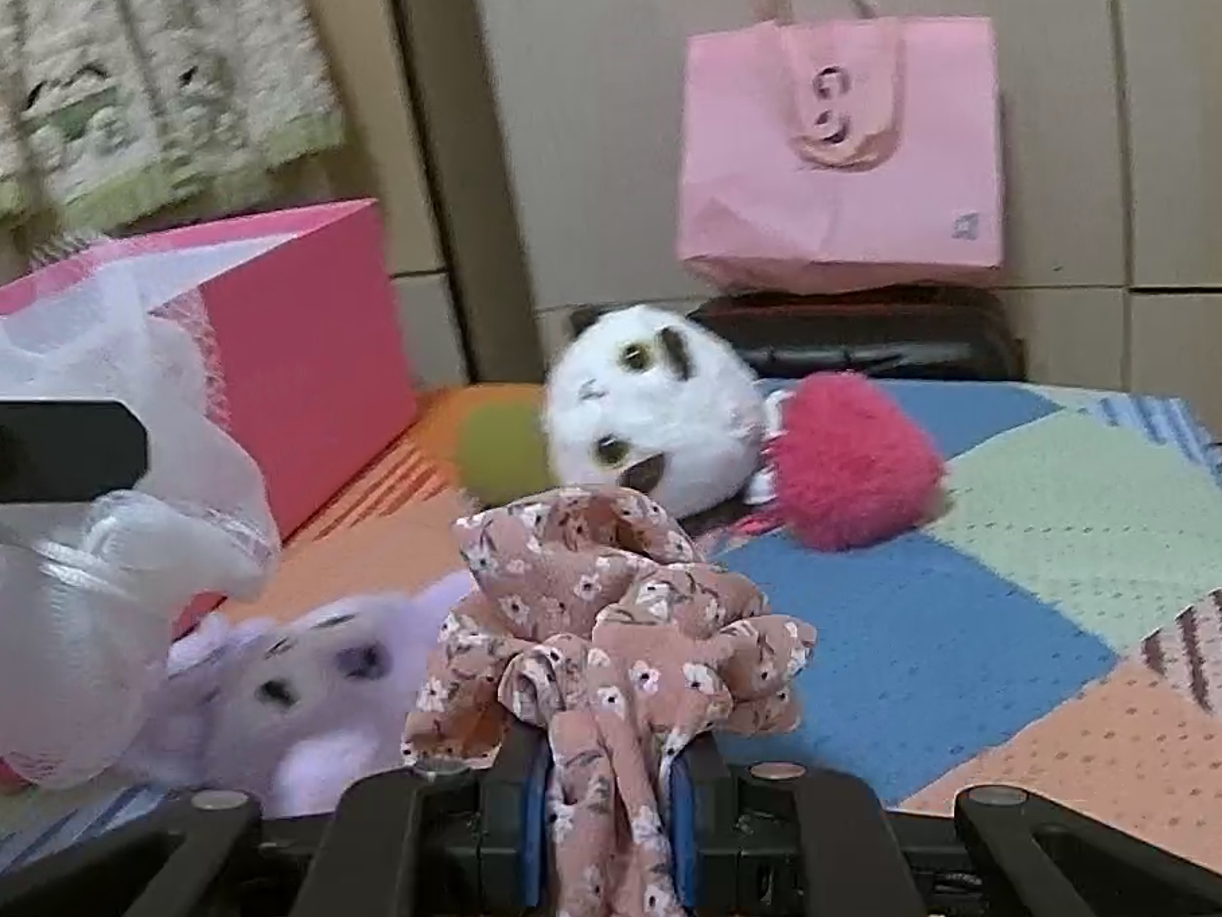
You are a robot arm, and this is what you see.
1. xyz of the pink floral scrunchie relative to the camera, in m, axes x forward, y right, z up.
0.128, 0.000, -0.018
